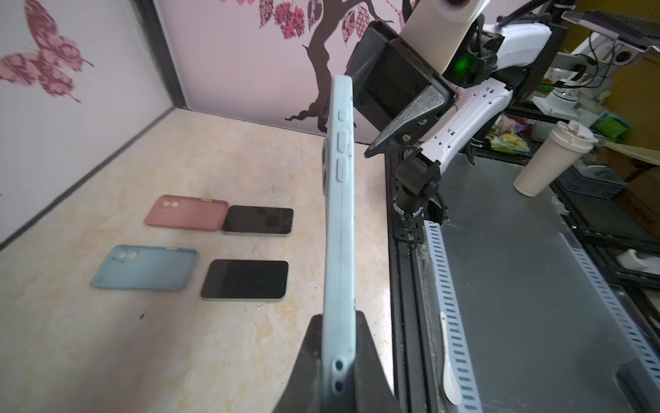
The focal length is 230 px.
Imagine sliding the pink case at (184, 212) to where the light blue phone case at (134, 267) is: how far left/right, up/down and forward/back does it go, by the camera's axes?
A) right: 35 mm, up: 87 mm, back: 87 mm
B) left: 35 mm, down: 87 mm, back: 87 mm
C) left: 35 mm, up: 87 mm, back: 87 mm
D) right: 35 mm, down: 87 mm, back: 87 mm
B
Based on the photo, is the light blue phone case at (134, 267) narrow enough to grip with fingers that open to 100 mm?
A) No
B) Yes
B
